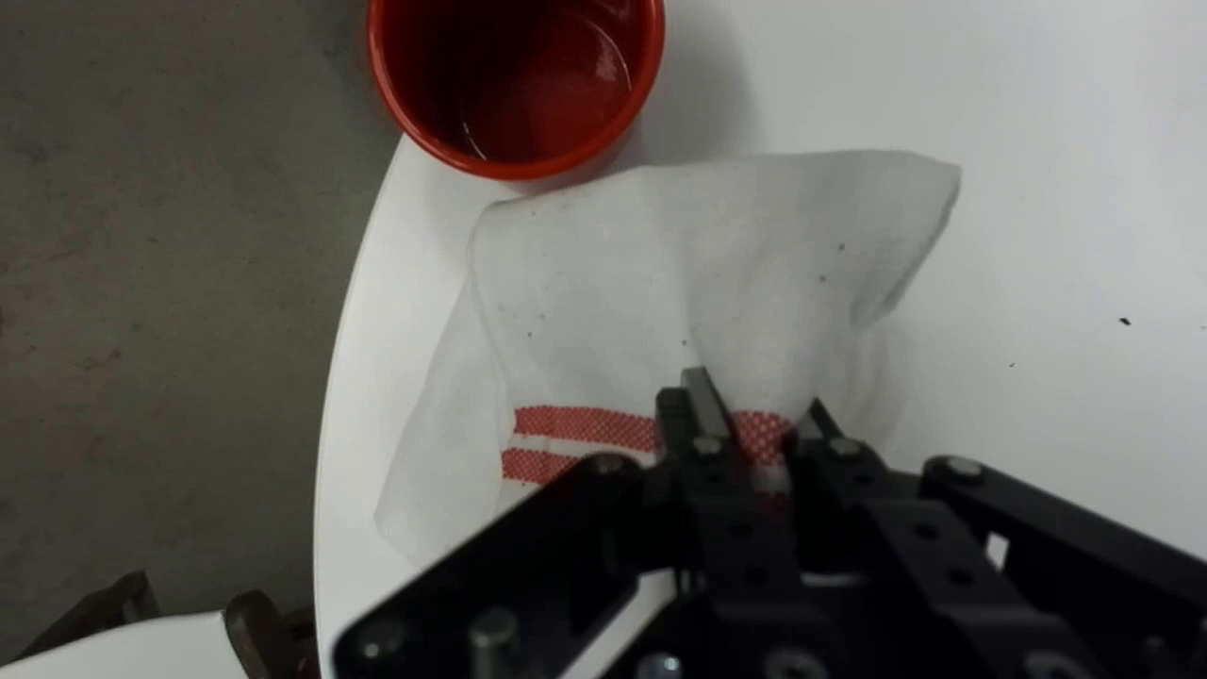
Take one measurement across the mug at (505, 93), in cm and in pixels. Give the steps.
Real size ≈ 8.4 cm
Edges: (380, 93), (650, 93)
Size in pixels = 650 - 380 = 270 px
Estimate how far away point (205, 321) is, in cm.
103.0
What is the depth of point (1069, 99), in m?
0.278
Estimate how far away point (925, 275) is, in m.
0.287
